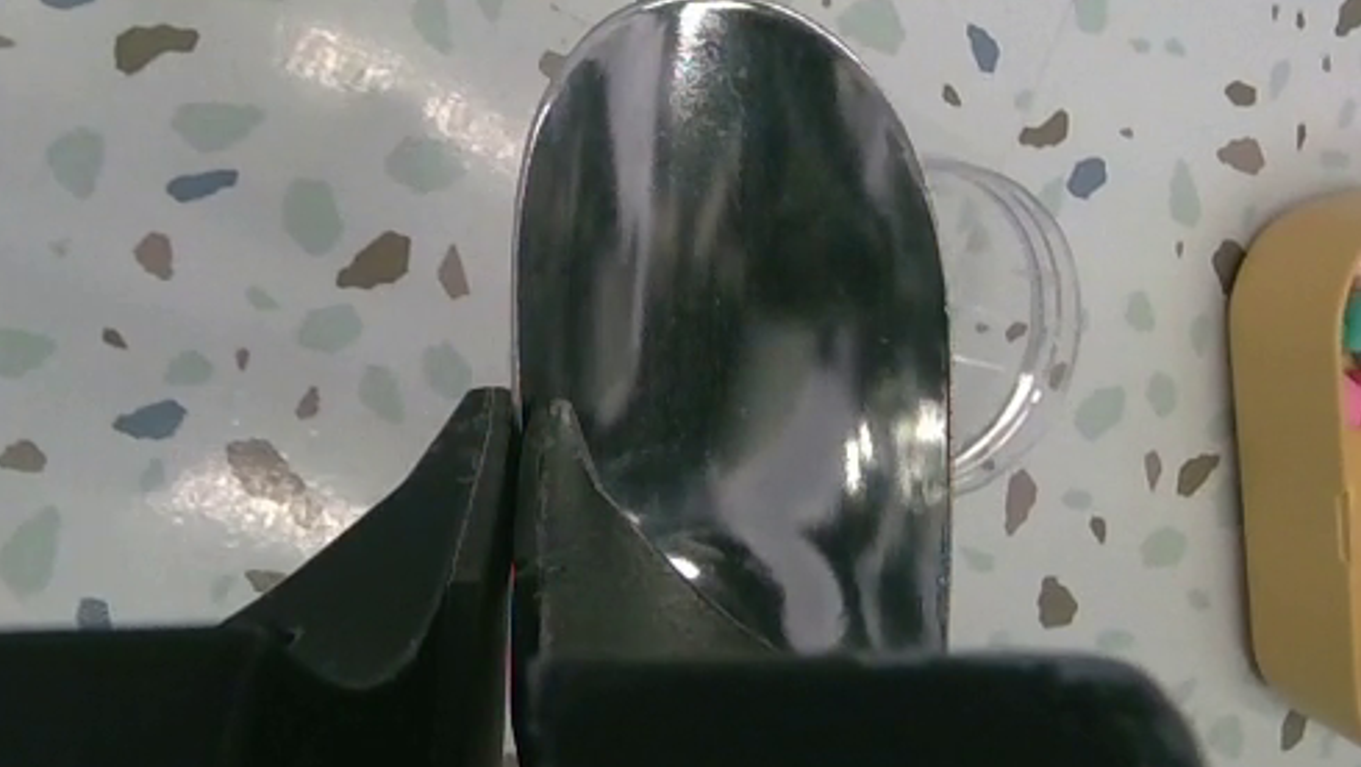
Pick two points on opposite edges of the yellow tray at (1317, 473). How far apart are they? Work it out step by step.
Physical span ~ 17.4 cm
Edges: (1340, 195), (1340, 729)
Span in the image = 729 - 195 = 534 px
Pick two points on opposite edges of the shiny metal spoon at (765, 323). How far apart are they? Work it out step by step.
Physical span ~ 6.6 cm
Edges: (518, 323), (945, 323)
Span in the image = 945 - 518 = 427 px
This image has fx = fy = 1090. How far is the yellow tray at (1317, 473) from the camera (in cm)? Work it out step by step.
Distance = focal length * physical span / span in the image = 1090 * 17.4 / 534 = 35.5 cm
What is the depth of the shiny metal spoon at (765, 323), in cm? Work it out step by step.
Distance = focal length * physical span / span in the image = 1090 * 6.6 / 427 = 16.8 cm
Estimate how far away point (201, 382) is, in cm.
26.1
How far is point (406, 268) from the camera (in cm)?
27.5
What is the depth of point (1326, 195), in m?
0.37
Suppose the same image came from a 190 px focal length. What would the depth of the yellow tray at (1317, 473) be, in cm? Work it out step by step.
Distance = focal length * physical span / span in the image = 190 * 17.4 / 534 = 6.2 cm
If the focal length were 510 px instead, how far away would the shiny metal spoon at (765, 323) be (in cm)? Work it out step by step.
Distance = focal length * physical span / span in the image = 510 * 6.6 / 427 = 7.9 cm
